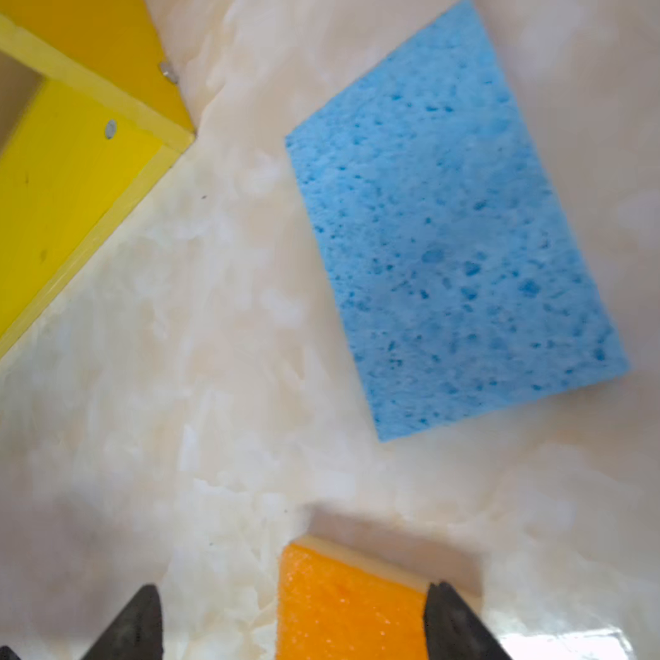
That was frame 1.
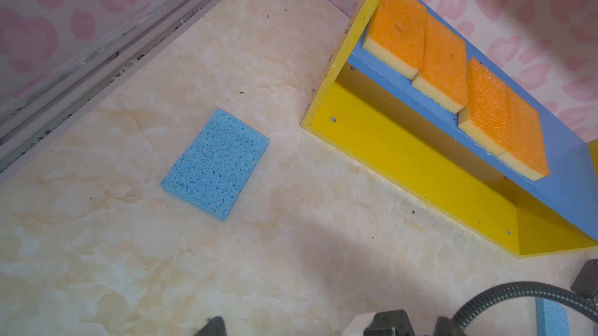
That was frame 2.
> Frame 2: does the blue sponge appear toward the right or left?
left
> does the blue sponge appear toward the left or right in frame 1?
right
